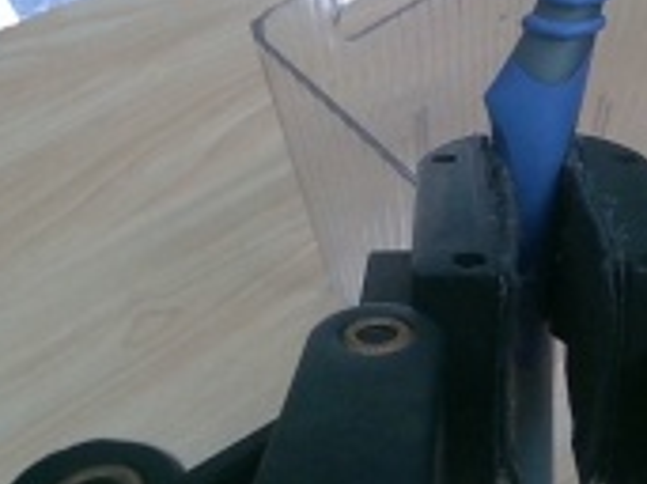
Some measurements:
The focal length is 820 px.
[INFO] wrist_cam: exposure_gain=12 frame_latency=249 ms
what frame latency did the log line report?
The log reports a frame latency of 249 ms.
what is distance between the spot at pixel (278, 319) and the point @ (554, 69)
21.4 cm.
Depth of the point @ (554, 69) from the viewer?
9.1 cm.
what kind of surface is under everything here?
It's a light surface with a wood-grain look.
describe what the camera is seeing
A black gripper is holding a blue and grey object between its jaws, with a clear plastic container behind it on a light wood-grain surface.
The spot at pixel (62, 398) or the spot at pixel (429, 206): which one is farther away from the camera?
The spot at pixel (62, 398).
